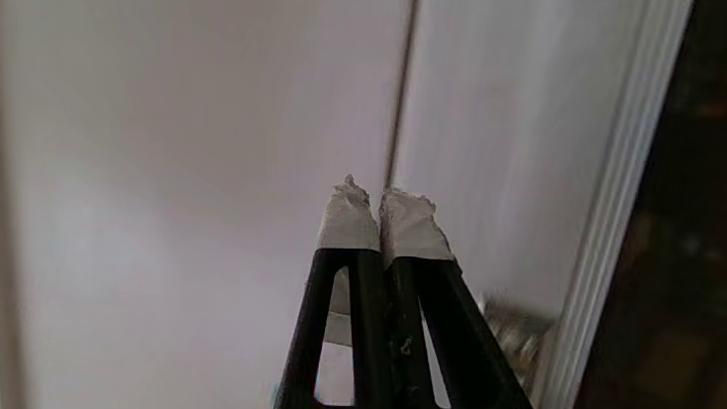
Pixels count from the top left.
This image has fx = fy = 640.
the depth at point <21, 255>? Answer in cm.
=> 75.0cm
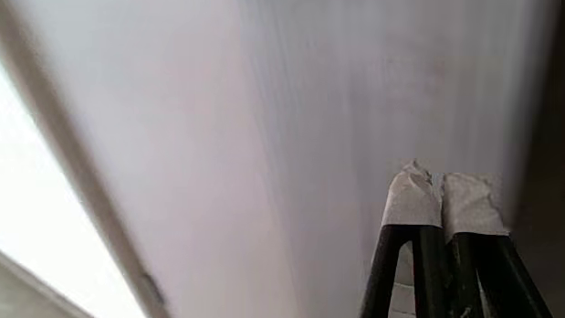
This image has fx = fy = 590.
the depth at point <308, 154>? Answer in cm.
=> 52.1cm
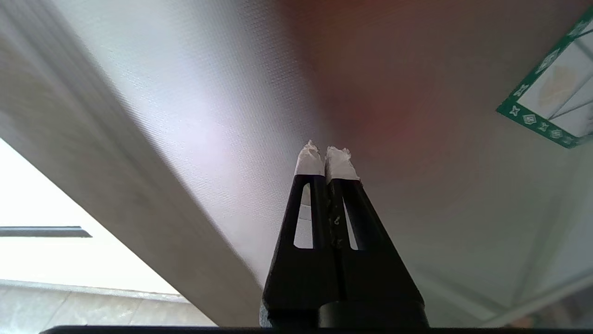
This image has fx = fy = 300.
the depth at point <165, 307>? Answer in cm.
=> 157.9cm
